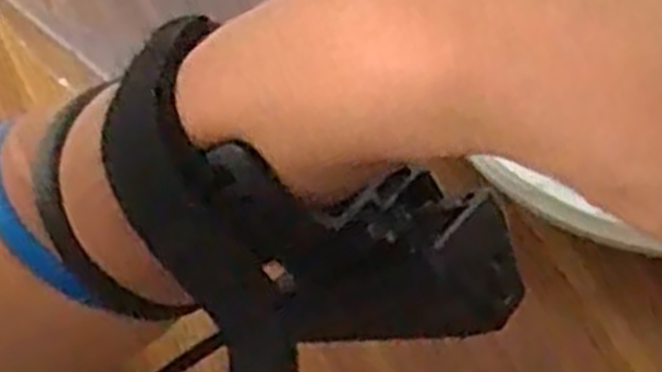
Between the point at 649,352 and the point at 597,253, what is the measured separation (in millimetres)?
41

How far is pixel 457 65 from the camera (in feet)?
0.553

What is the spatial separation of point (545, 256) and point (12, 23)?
0.262 m

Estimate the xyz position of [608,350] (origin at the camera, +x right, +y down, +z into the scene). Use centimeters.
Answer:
(10.0, 5.9, 34.3)

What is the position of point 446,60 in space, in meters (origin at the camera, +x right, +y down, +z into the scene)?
(0.020, -0.022, 0.169)

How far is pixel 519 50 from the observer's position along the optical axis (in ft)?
0.549

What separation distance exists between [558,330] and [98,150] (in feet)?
0.621

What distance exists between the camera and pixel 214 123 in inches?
7.92

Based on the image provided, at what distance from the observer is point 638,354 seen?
342mm

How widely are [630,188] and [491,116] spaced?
3.0 cm

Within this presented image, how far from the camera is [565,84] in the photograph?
0.552 ft

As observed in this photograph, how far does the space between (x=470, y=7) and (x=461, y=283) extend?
9.1cm

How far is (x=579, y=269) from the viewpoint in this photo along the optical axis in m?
0.355

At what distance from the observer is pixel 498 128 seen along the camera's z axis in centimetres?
17.4

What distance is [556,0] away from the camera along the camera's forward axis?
168 mm

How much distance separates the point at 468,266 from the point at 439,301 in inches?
0.51

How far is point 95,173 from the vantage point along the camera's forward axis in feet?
0.737

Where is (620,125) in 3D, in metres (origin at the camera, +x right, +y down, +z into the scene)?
(0.051, -0.011, 0.170)
